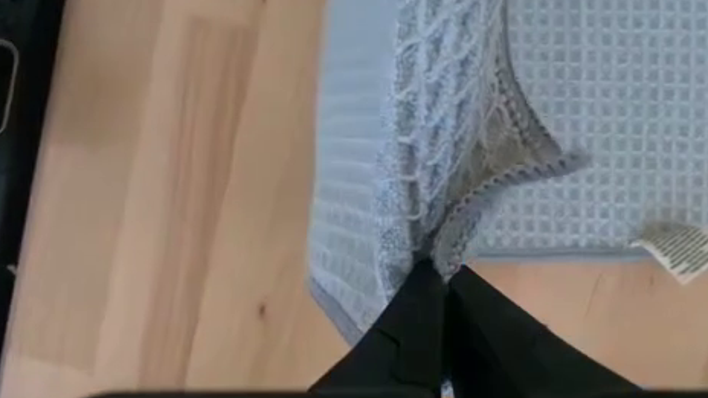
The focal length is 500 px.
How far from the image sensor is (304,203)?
236mm

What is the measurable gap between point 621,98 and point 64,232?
273 mm

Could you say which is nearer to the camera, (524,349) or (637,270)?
(524,349)

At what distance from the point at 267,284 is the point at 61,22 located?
6.29 inches

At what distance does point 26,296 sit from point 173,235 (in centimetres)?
8.7

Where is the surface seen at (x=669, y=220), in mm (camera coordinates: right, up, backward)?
(140, -9, -206)

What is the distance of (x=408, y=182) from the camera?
0.321 ft

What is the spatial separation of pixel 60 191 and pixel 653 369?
297 mm

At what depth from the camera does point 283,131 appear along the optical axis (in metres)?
0.235

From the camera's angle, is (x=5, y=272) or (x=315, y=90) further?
(x=5, y=272)

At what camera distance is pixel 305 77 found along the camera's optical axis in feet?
0.757

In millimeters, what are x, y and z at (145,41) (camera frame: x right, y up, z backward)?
(-97, 74, -244)

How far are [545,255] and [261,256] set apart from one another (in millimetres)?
133

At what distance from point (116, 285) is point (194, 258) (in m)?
0.044

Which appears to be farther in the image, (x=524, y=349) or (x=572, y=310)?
(x=572, y=310)

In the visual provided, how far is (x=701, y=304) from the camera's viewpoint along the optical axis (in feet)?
0.677

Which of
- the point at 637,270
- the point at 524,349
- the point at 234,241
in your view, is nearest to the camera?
the point at 524,349

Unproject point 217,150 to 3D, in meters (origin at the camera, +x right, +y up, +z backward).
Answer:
(-0.064, 0.023, -0.242)

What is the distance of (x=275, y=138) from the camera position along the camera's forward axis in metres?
0.236

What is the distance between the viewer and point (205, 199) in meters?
0.245

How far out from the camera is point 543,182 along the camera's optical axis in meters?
0.213

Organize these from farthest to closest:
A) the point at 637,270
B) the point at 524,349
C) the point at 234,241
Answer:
the point at 234,241
the point at 637,270
the point at 524,349

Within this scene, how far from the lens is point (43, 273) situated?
265mm
